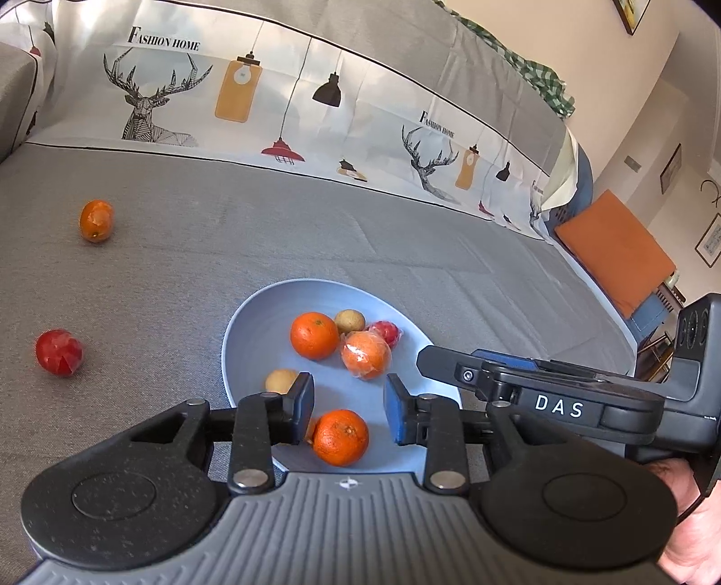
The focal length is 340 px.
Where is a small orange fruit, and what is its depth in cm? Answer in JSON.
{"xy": [314, 332], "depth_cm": 24.9}
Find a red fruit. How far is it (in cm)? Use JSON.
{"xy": [386, 330], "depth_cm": 28.9}
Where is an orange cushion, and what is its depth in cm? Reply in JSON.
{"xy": [617, 250], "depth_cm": 110.7}
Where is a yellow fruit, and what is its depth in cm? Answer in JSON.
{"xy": [349, 319], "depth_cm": 28.6}
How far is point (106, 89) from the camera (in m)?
0.34
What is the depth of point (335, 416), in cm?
20.6
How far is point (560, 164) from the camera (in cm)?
104.1
